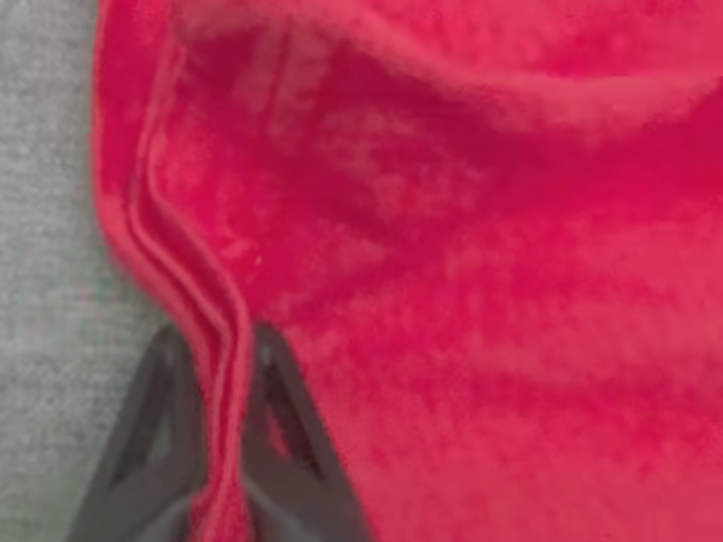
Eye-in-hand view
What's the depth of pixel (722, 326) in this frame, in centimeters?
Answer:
11.5 centimeters.
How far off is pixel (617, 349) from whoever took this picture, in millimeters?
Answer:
110 millimeters.
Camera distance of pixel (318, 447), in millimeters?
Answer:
83 millimeters.
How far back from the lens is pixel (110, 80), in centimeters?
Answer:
10.1 centimeters.
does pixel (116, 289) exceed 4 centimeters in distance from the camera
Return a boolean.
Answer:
True
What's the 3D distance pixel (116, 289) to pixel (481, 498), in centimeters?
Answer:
4.9 centimeters.
